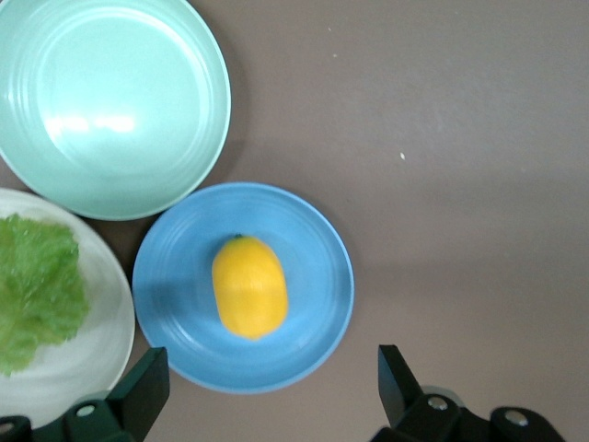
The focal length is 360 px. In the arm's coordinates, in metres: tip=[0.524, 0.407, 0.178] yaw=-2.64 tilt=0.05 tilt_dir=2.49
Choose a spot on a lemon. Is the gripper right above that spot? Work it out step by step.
Lemon: at (248, 275)
Spot straight below the gripper: (279, 271)
Offset right in the image ≈ -0.023 m
Offset up in the image ≈ -0.001 m
Image right, in the arm's axes = (cos(yaw), sin(yaw)) = (cos(-2.64), sin(-2.64)) = (-0.877, -0.481)
Image up, in the arm's axes = (-sin(yaw), cos(yaw)) = (0.481, -0.877)
Move = offset right · image right + offset up · image up = -0.023 · (-0.877, -0.481) + (-0.001) · (0.481, -0.877) = (0.020, 0.012) m
New position = tip + move = (0.524, 0.407) + (0.020, 0.012) = (0.544, 0.419) m
Length of the move = √(0.020² + 0.012²) = 0.023 m
Lined up (within 0.02 m)? 0.023 ≥ 0.02, so no
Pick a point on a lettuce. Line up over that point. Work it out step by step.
Lettuce: at (43, 303)
Spot straight below the gripper: (279, 271)
Offset right in the image ≈ -0.209 m
Offset up in the image ≈ -0.032 m
Image right, in the arm's axes = (cos(yaw), sin(yaw)) = (cos(-2.64), sin(-2.64)) = (-0.877, -0.481)
Image up, in the arm's axes = (-sin(yaw), cos(yaw)) = (0.481, -0.877)
Move = offset right · image right + offset up · image up = -0.209 · (-0.877, -0.481) + (-0.032) · (0.481, -0.877) = (0.168, 0.129) m
New position = tip + move = (0.524, 0.407) + (0.168, 0.129) = (0.692, 0.536) m
Length of the move = √(0.168² + 0.129²) = 0.212 m
Already lined up (within 0.02 m)? 0.212 ≥ 0.02, so no
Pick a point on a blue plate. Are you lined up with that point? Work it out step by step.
Blue plate: at (179, 319)
Spot straight below the gripper: (279, 271)
Offset right in the image ≈ -0.097 m
Offset up in the image ≈ -0.058 m
Image right, in the arm's axes = (cos(yaw), sin(yaw)) = (cos(-2.64), sin(-2.64)) = (-0.877, -0.481)
Image up, in the arm's axes = (-sin(yaw), cos(yaw)) = (0.481, -0.877)
Move = offset right · image right + offset up · image up = -0.097 · (-0.877, -0.481) + (-0.058) · (0.481, -0.877) = (0.057, 0.098) m
New position = tip + move = (0.524, 0.407) + (0.057, 0.098) = (0.581, 0.505) m
Length of the move = √(0.057² + 0.098²) = 0.113 m
Lined up (within 0.02 m)? 0.113 ≥ 0.02, so no
